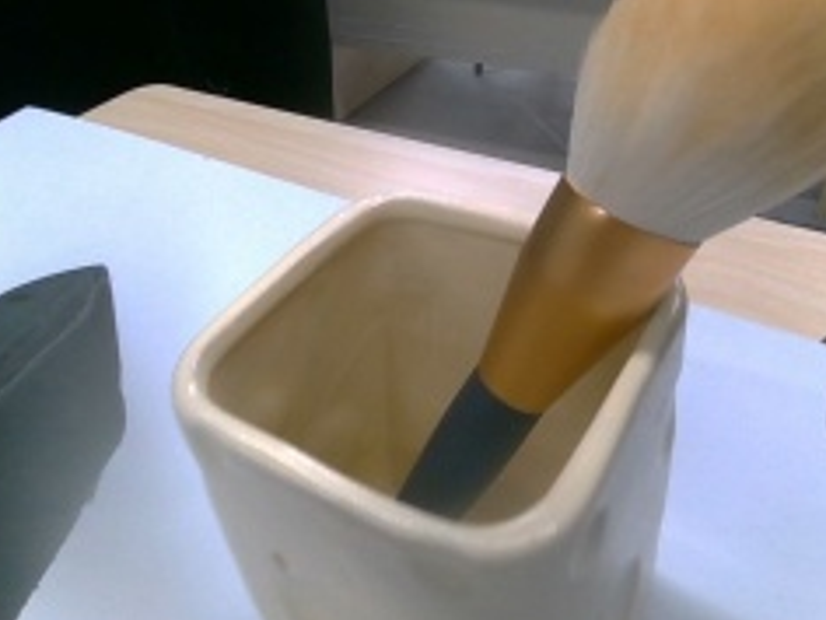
Estimate how far the large makeup brush @ column 747, row 43 lies from the copper ferrule @ column 596, row 271 in the physical scene. Answer in centimeters. 4.5 centimeters
Am I right that the copper ferrule is wider than 4 centimeters? nope
Need the farther of the cup and the large makeup brush from the camera. the cup
